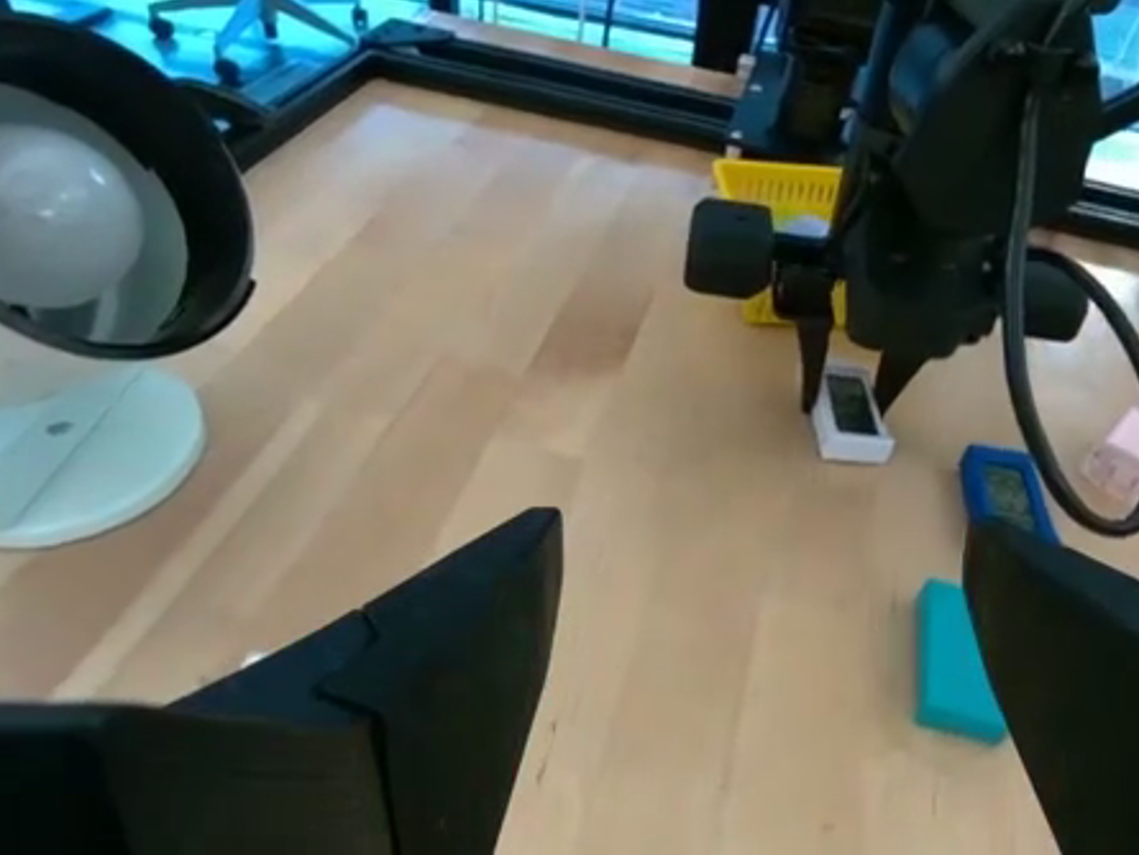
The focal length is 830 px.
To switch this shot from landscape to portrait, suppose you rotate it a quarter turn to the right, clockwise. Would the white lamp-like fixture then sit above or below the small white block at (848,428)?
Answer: above
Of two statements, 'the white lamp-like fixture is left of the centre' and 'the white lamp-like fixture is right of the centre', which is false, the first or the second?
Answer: the second
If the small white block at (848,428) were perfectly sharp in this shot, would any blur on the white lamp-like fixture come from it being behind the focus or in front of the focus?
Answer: in front of the focus
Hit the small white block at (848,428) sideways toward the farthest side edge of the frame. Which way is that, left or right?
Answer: left
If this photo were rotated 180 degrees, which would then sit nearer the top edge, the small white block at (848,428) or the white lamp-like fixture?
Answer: the small white block
